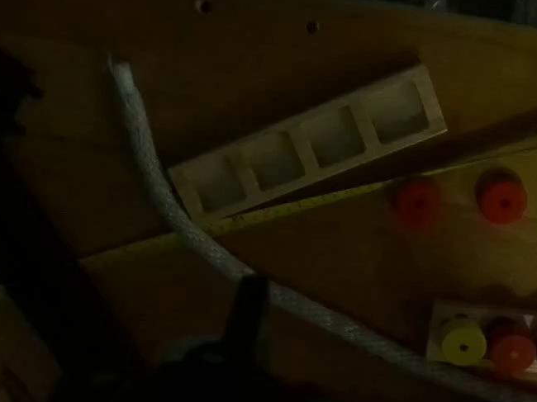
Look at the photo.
<question>Nudging the round yellow disc so it sits nearer the image's vertical centre line means moving it which way, right or left?</question>
<answer>left</answer>
<question>Taking x to grow rightward, would the offset dx = x_object - x_centre for the round yellow disc be negative or positive?</question>
<answer>positive</answer>
